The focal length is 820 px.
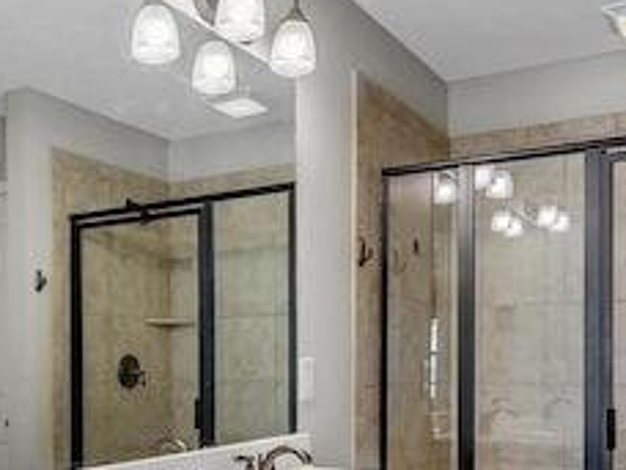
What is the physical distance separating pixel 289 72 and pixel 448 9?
3.23 feet

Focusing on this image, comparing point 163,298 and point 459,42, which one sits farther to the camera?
point 459,42

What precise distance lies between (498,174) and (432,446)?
103cm

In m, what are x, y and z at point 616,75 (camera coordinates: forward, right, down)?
(3.54, 1.16, -0.60)

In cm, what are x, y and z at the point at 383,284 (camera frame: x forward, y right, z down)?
(302, 24, 19)

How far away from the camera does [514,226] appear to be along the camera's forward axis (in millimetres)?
3282

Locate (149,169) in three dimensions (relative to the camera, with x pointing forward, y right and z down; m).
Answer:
(2.00, -0.40, -0.16)

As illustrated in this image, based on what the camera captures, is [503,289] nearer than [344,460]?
No

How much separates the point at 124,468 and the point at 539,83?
102 inches

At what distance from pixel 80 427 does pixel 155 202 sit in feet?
1.98

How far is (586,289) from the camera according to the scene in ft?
9.49

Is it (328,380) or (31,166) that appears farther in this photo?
(328,380)

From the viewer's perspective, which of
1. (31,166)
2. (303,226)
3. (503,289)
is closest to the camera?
(31,166)

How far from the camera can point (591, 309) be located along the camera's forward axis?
2.86m

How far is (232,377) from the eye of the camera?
2.22m

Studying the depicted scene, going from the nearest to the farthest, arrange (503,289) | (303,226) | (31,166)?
1. (31,166)
2. (303,226)
3. (503,289)

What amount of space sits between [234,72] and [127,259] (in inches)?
24.9

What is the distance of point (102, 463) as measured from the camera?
5.62 feet

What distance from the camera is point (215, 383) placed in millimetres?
2162

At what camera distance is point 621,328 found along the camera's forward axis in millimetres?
3054

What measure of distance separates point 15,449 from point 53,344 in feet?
0.79

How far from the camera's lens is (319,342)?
2555 millimetres

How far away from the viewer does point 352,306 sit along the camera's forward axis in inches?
109
